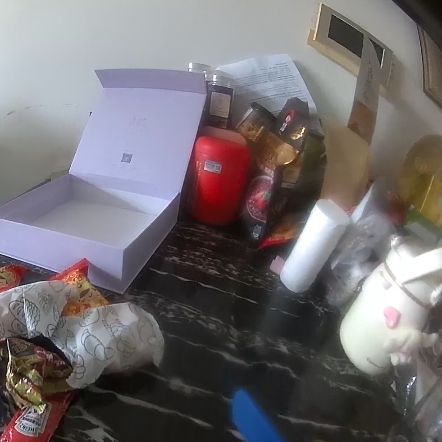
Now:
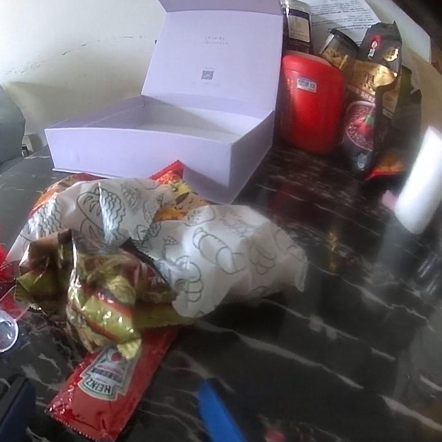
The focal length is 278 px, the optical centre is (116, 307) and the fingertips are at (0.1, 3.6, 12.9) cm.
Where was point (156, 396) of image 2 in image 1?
[62, 433]
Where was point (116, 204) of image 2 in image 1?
[34, 312]
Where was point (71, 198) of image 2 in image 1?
[5, 304]
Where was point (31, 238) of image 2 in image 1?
out of view
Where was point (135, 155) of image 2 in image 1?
[52, 249]
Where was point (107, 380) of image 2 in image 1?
[31, 424]
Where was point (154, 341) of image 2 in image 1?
[60, 400]
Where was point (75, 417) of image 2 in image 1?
out of view
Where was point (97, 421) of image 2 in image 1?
out of view
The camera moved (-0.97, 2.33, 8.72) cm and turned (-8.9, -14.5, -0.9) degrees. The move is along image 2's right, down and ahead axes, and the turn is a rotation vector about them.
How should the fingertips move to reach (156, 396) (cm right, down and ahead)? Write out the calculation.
In image 1: (62, 433)
Lens distortion: too large to triangulate
Estimated depth ≈ 12.8 cm
Right of the camera ≈ 1.9 cm
Down from the camera ≈ 4.3 cm
From the fingertips = (right, down, depth) − fingertips = (1.9, 4.3, 12.8) − (0.1, 3.6, 12.9) = (1.8, 0.7, -0.1) cm
Is that point where the fingertips would close? yes
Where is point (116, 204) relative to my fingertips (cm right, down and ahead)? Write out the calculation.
In image 1: (34, 312)
Lens distortion: too large to triangulate
Estimated depth ≈ 14.7 cm
Right of the camera ≈ 0.0 cm
Down from the camera ≈ -5.7 cm
From the fingertips = (right, down, depth) − fingertips = (0.0, -5.7, 14.7) − (0.1, 3.6, 12.9) = (-0.1, -9.3, 1.8) cm
Is that point where the fingertips would close? no
